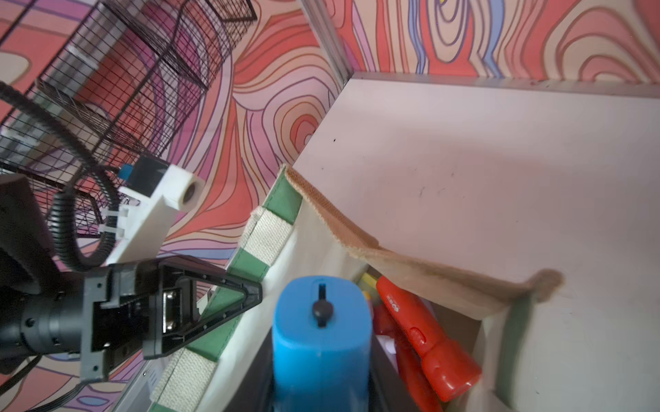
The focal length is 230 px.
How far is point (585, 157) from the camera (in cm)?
29.9
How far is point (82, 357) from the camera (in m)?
0.145
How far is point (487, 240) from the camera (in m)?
0.313
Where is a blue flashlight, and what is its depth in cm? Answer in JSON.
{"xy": [321, 350], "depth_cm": 6.3}
